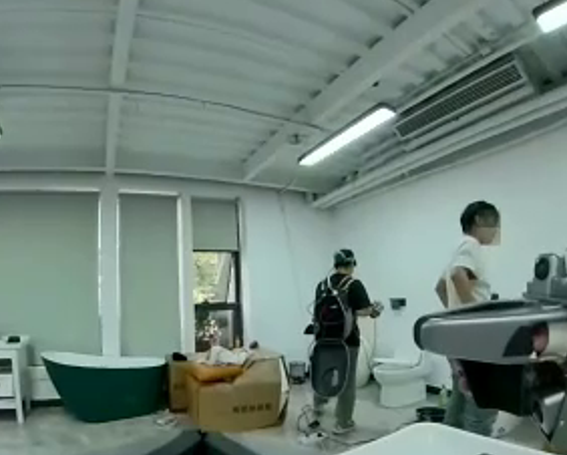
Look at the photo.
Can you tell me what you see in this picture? I see two people standing in a white-walled room with bathroom fixtures, a cardboard box and some equipment.
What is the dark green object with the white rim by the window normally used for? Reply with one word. Bathing
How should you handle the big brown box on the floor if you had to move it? Clear the things off its top first, then support it from underneath or slide it slowly.
What's the camera's distance to the tub at <437, 453>? In m, please. Roughly is fine. 1.0
